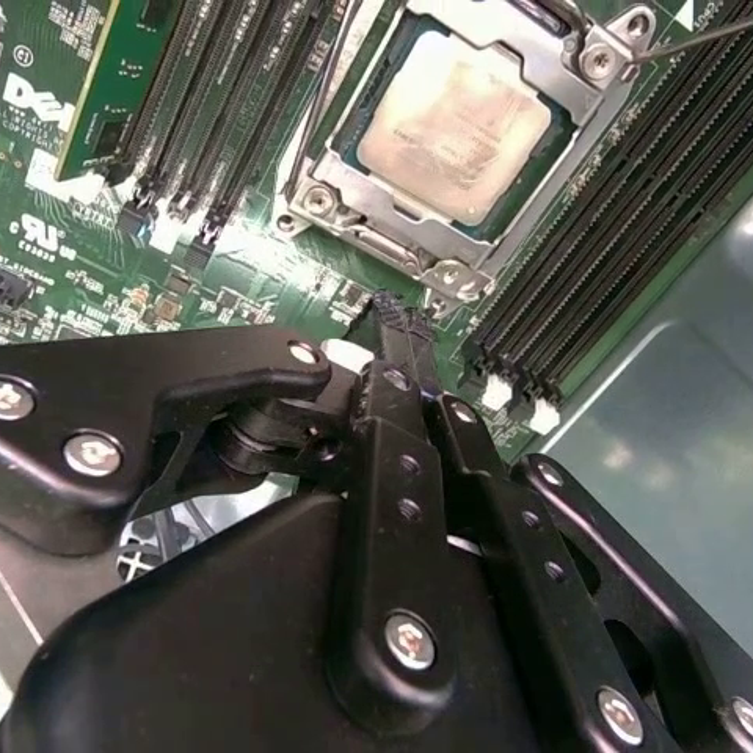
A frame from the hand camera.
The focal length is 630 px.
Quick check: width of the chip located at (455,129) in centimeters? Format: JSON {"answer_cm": 4.3}
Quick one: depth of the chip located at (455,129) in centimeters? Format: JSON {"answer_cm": 16.9}
